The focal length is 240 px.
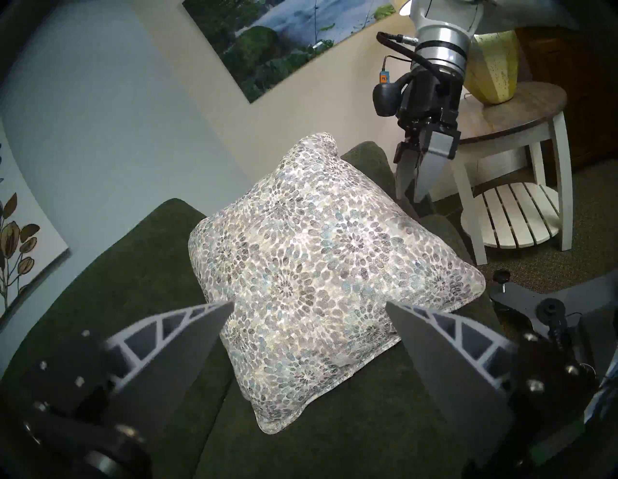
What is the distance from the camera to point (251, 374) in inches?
13.48

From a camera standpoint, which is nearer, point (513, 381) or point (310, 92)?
point (513, 381)

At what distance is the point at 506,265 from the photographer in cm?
87.2

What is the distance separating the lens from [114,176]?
87.8 cm

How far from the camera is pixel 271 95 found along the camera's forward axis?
4.461ft

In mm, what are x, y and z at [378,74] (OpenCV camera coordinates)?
(389, -920, 1194)

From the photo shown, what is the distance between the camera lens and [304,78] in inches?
50.19

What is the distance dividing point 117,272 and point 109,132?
82.0cm

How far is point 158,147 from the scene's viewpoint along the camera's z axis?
3.677ft

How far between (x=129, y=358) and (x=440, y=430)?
0.36 meters

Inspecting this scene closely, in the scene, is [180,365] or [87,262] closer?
[180,365]

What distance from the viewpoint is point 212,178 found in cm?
140.4

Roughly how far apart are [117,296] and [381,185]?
0.65m

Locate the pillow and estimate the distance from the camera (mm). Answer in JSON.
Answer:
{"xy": [300, 268], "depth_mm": 343}

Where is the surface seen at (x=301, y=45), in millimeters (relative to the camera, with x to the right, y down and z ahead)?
(-36, -1088, 1167)

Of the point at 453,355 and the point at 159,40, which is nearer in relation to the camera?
the point at 453,355

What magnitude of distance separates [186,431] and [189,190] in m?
1.12

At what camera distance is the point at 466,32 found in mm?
234
